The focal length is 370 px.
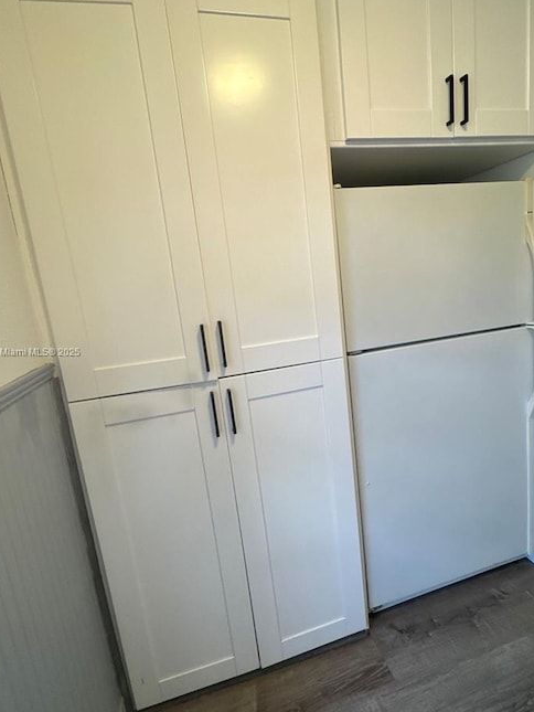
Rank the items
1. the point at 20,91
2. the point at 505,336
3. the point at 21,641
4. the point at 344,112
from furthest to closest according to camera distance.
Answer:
1. the point at 505,336
2. the point at 344,112
3. the point at 20,91
4. the point at 21,641

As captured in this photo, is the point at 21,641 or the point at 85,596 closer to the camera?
the point at 21,641

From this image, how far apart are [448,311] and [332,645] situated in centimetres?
136

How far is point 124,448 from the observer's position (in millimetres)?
1126

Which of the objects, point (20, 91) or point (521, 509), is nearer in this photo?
point (20, 91)

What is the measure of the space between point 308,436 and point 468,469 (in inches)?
30.2

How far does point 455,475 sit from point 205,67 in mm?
1646

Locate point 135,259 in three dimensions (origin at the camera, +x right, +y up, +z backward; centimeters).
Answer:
(-36, 27, -105)

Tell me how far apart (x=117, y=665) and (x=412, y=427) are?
1.32 m

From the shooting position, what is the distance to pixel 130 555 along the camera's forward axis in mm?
1179

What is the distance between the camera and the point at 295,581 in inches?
51.8

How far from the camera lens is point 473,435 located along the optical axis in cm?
147

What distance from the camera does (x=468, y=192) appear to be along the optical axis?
129cm

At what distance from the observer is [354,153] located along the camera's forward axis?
4.10 feet

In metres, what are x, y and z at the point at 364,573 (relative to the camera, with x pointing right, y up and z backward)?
(0.39, -0.86, -1.44)

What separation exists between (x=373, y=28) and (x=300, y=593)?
188 cm

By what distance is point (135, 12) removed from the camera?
0.94 m

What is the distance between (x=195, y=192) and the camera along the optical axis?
105cm

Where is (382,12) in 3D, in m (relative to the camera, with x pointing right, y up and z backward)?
(0.36, 1.05, -1.10)

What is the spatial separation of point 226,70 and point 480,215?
99 centimetres

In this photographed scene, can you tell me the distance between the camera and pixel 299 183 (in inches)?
43.4

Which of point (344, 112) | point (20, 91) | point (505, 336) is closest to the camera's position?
point (20, 91)

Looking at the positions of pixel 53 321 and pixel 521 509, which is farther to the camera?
pixel 521 509
